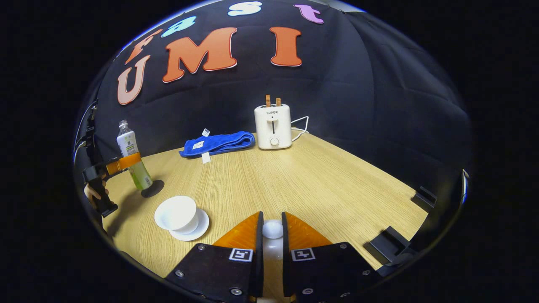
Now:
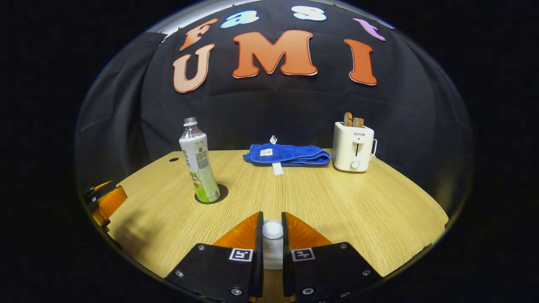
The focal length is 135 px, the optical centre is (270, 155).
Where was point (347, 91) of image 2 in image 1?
[269, 75]
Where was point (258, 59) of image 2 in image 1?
[184, 62]
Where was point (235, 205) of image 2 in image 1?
[168, 193]
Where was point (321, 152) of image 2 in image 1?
[244, 135]
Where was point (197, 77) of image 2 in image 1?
[135, 88]
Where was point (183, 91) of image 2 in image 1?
[125, 103]
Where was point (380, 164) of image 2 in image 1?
[309, 138]
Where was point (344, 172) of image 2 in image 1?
[268, 151]
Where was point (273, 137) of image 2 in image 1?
[205, 130]
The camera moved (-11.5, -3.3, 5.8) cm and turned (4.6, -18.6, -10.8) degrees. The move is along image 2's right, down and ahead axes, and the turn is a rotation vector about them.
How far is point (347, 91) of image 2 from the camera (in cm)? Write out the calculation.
Match in image 1: (269, 75)
Lens distortion: too large to triangulate
Depth by eye: about 52.9 cm
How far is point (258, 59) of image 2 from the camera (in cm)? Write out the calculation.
Match in image 1: (184, 62)
Lens distortion: too large to triangulate
Depth by eye: about 48.0 cm
